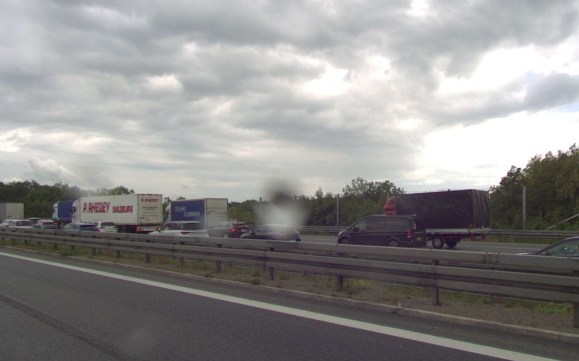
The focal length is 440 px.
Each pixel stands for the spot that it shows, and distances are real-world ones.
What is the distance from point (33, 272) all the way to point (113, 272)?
2050mm

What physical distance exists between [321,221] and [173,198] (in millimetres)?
15699

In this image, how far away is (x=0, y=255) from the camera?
18.3 meters

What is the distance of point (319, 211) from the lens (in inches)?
1951

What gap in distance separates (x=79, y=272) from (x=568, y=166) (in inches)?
2201

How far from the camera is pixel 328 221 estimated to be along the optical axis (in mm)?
48528

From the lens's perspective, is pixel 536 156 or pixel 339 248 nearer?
pixel 339 248

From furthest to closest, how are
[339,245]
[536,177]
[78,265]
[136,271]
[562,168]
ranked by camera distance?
1. [536,177]
2. [562,168]
3. [78,265]
4. [136,271]
5. [339,245]

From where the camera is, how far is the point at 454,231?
23679mm

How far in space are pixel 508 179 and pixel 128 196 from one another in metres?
48.9

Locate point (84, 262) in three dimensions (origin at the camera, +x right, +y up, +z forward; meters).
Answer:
(-6.52, -2.60, 14.80)

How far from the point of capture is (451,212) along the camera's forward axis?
78.4ft

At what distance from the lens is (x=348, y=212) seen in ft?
142

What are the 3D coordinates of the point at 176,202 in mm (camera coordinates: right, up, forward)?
(-11335, -2291, 46552)

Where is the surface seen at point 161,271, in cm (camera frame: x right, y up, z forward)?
(-323, -227, 1157)

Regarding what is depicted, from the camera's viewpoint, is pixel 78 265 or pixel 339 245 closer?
pixel 339 245

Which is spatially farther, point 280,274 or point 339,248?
point 280,274

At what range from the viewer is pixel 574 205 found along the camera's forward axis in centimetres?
4851

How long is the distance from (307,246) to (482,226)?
56.2 feet

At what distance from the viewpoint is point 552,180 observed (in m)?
54.9

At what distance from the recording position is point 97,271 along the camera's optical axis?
41.3ft

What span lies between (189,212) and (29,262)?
2943 cm

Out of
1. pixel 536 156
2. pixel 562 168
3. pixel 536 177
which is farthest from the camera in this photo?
pixel 536 156
